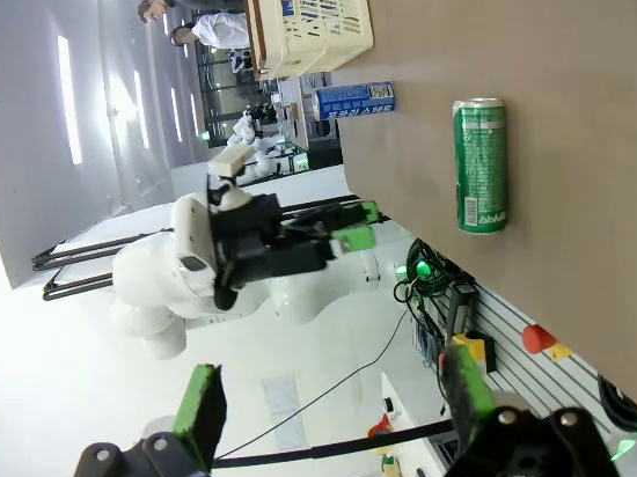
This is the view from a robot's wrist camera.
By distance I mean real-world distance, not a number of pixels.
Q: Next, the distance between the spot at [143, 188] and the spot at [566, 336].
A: 460 cm
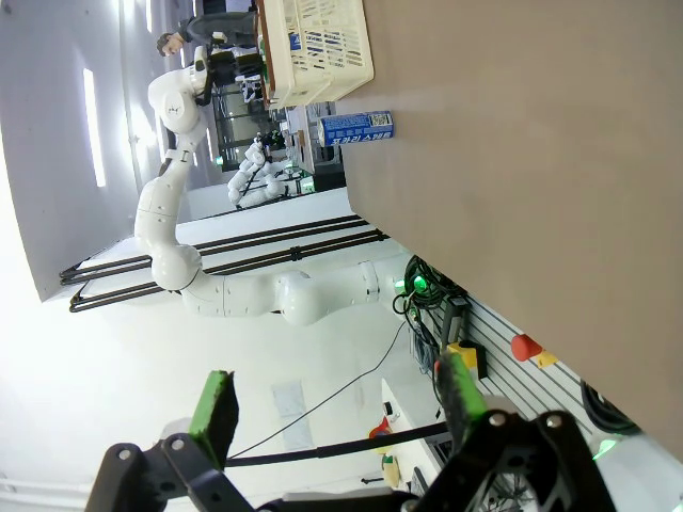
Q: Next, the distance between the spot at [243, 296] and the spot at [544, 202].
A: 81 cm
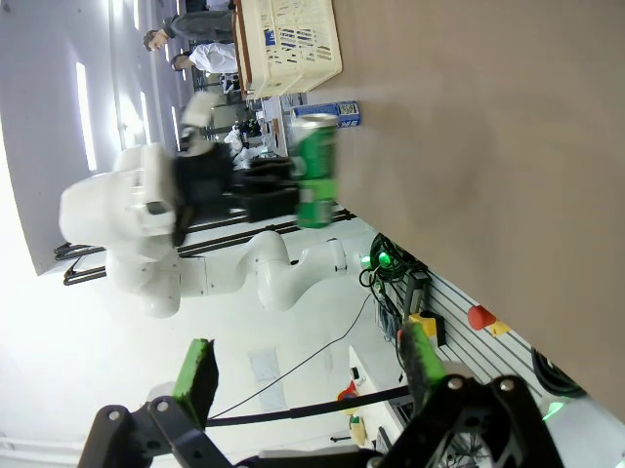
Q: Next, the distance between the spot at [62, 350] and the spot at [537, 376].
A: 252 cm
